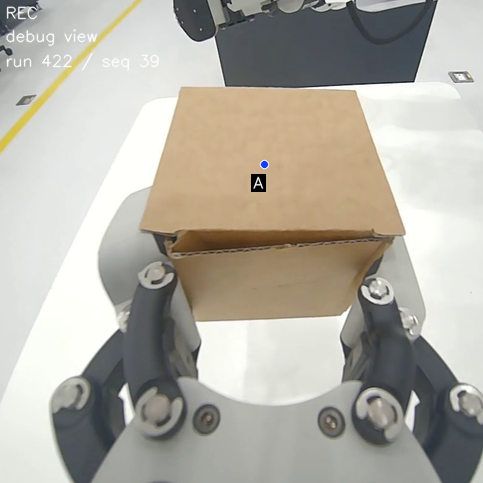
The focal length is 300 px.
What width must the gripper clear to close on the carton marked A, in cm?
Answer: 8.3 cm.
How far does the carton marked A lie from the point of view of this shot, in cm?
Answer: 10.7 cm.
